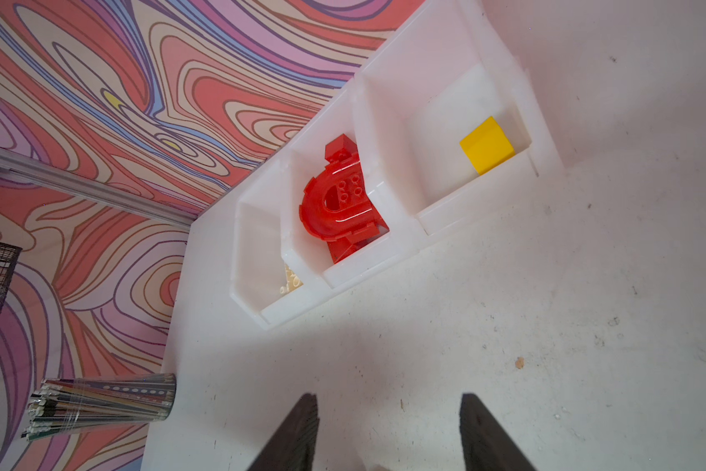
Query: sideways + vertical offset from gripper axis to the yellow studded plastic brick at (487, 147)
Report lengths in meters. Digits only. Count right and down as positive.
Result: +0.088, -0.055
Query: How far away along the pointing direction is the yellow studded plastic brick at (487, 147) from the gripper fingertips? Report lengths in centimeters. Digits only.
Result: 17.9
